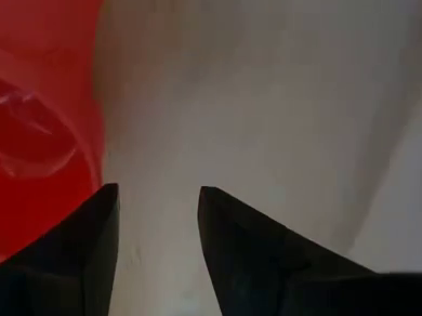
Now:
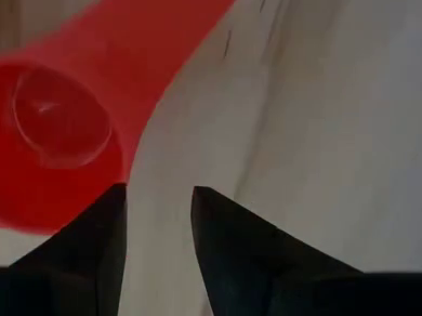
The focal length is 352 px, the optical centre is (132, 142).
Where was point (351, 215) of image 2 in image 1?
hidden
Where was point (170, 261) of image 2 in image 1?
hidden
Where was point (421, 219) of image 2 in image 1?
[280, 198]
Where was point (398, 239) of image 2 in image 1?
hidden
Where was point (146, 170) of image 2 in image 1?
out of view
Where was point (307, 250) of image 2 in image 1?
on the gripper
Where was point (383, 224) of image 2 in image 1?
hidden
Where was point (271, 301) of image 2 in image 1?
on the gripper
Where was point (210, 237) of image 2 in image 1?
on the gripper
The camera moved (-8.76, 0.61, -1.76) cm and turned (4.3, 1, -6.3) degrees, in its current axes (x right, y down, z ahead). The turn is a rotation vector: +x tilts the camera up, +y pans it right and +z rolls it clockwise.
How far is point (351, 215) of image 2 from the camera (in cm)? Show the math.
Same point in image 1: hidden, so can't triangulate
Estimated depth ≈ 18.3 cm
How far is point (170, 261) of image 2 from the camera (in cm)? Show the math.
Same point in image 1: hidden, so can't triangulate
Estimated depth ≈ 20.8 cm
